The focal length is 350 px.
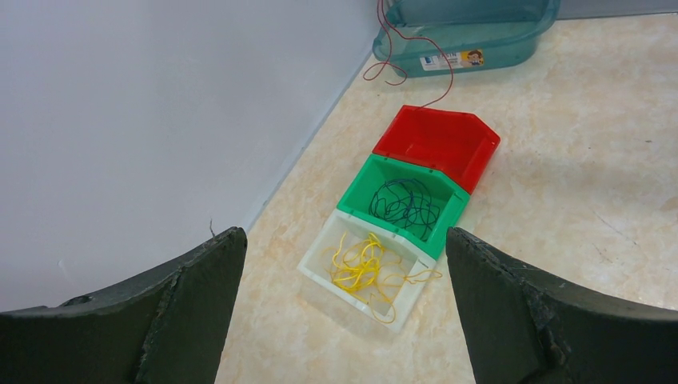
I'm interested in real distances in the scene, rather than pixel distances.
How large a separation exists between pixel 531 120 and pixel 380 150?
0.271m

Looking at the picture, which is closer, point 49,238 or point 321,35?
point 49,238

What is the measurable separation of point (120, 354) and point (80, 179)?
1.981 feet

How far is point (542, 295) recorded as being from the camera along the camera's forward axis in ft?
0.256

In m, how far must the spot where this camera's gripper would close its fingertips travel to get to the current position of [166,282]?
0.077

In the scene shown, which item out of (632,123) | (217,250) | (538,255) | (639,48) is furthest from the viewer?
(639,48)

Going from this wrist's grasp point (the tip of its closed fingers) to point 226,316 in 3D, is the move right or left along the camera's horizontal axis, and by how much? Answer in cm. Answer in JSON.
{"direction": "left", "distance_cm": 4.3}

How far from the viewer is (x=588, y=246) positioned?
1.527 ft

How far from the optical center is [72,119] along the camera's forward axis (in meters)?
0.515

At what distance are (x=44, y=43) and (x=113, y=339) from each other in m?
0.597

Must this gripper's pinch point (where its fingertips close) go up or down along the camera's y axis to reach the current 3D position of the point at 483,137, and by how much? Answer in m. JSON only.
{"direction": "up", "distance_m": 0.112}

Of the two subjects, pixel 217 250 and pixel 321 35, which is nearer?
pixel 217 250

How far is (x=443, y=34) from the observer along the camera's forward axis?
84.8 cm

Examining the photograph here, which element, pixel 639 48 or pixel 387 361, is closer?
pixel 387 361

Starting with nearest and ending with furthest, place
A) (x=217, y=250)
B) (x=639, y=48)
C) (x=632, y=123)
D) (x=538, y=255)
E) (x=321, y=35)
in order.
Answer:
(x=217, y=250), (x=538, y=255), (x=632, y=123), (x=639, y=48), (x=321, y=35)

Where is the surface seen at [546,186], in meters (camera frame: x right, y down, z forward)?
(0.314, -0.008, 0.534)

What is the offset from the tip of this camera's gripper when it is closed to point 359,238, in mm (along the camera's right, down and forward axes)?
(26, 62, 467)

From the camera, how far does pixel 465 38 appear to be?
802mm

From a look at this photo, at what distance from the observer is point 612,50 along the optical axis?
0.611 metres

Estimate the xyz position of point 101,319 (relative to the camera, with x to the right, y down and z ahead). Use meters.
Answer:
(-0.044, 0.023, 0.062)

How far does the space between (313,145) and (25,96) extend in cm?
51.4

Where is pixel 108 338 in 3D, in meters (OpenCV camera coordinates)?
(-0.044, 0.027, 0.064)

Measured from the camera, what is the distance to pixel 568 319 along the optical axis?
0.221 feet

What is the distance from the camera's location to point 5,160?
471 mm

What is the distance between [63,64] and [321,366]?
0.588 metres

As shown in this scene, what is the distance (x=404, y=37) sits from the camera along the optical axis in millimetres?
914

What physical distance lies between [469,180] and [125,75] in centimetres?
58.0
